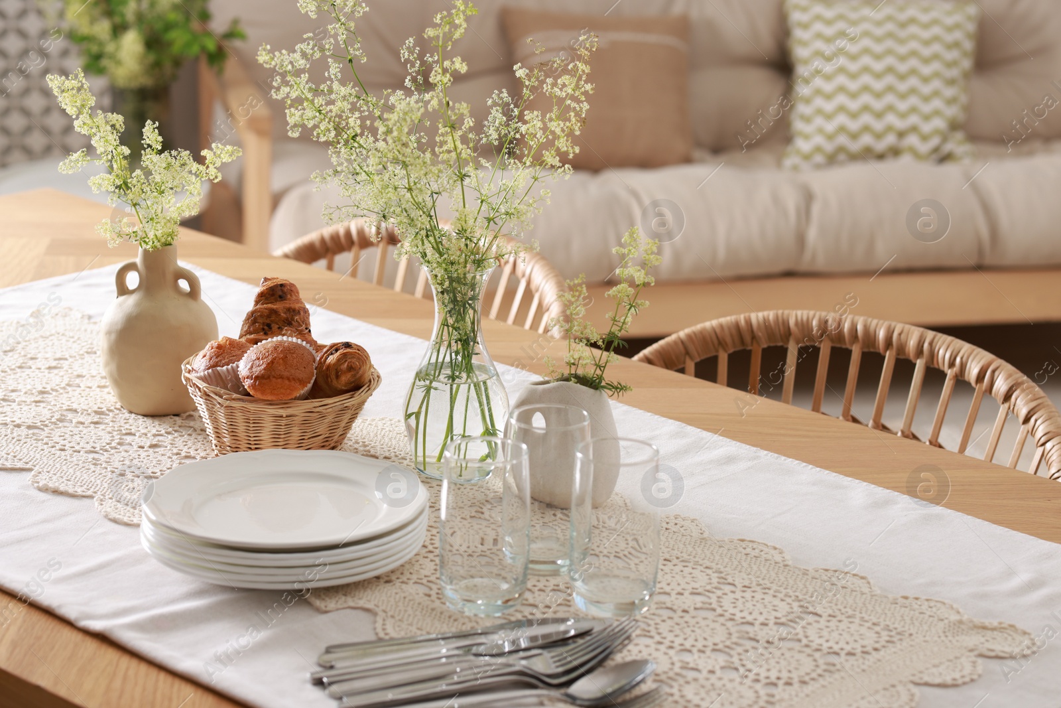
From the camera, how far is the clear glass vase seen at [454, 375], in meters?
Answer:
1.328 m
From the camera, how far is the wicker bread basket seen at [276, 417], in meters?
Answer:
1.337 m
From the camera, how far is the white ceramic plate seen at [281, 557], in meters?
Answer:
1.170 m
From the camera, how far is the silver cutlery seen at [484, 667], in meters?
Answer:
1.089 m
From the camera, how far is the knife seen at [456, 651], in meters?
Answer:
1.105 m
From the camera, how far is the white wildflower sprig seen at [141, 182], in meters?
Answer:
1.396 m
